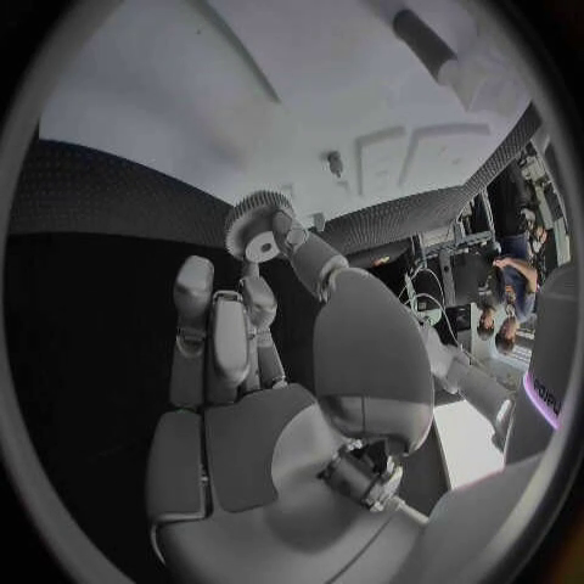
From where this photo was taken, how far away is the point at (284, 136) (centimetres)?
11.6 centimetres
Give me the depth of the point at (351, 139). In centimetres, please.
12.3 centimetres
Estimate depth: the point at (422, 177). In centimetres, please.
17.5 centimetres
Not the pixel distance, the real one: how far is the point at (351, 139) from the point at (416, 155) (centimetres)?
9.5 centimetres
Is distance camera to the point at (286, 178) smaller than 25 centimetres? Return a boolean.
true
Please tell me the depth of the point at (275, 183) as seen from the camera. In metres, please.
0.176 metres
